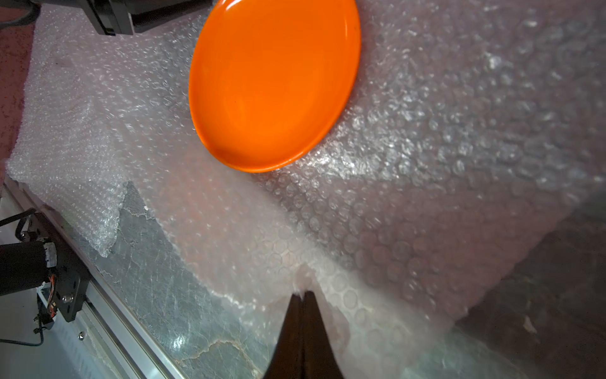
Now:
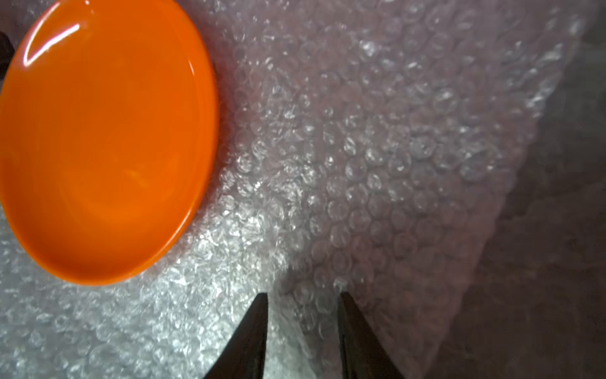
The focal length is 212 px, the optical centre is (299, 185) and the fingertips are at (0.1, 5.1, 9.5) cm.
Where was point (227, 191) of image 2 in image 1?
[339, 139]
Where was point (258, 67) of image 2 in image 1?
[393, 53]
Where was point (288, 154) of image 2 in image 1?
[396, 127]
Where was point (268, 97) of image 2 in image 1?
[394, 79]
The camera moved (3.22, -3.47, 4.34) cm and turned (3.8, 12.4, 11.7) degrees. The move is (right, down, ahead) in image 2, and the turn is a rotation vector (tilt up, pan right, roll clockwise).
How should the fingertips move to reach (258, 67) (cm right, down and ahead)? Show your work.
In image 1: (393, 53)
Lens distortion: small
With the camera's turn undone = (393, 53) rotated by (-3.8, -12.4, -11.7) degrees = (316, 68)
Shift in x = 316 − 258 = 58 px
Pixels from centre = 316 − 299 = 17 px
Depth = (focal length × move right − pixels from centre × move ahead) / shift = (212 × 3.22 − 17 × 4.34) / 58 = (682.64 − 73.78) / 58 = 608.86 / 58 = 10.5 cm
Right of the camera ≈ -2.0 cm
Down from the camera ≈ -5.4 cm
From the fingertips = (right, down, depth) − fingertips = (-2.0, -5.4, 10.5) − (0.1, 5.1, 9.5) = (-2.1, -10.5, 1.0) cm
Would closing now pinch that exact spot? no
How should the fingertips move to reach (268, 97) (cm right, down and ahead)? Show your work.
In image 1: (394, 79)
Lens distortion: small
With the camera's turn undone = (394, 79) rotated by (-3.8, -12.4, -11.7) degrees = (322, 90)
Shift in x = 322 − 268 = 54 px
Pixels from centre = 322 − 299 = 23 px
Depth = (focal length × move right − pixels from centre × move ahead) / shift = (212 × 3.22 − 23 × 4.34) / 54 = (682.64 − 99.82) / 54 = 582.82 / 54 = 10.8 cm
Right of the camera ≈ -1.6 cm
Down from the camera ≈ -4.2 cm
From the fingertips = (right, down, depth) − fingertips = (-1.6, -4.2, 10.8) − (0.1, 5.1, 9.5) = (-1.7, -9.3, 1.3) cm
Would closing now pinch that exact spot? no
